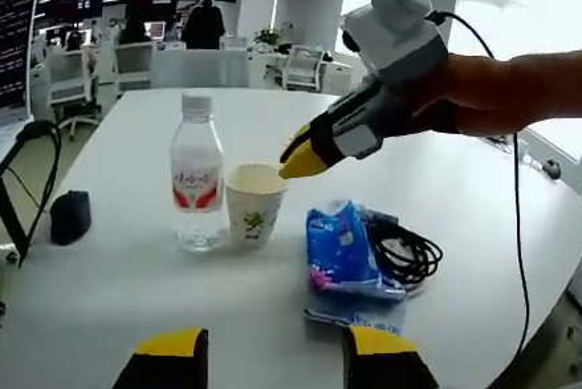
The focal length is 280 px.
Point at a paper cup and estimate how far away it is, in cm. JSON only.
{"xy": [255, 203], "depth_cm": 29.0}
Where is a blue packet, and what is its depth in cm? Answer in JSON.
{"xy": [340, 255], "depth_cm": 30.7}
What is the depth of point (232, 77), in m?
1.10
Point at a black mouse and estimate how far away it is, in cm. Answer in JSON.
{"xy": [70, 215], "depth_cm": 28.6}
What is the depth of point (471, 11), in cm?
183.2
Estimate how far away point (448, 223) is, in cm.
43.7
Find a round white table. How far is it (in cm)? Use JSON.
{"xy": [96, 329], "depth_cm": 20.4}
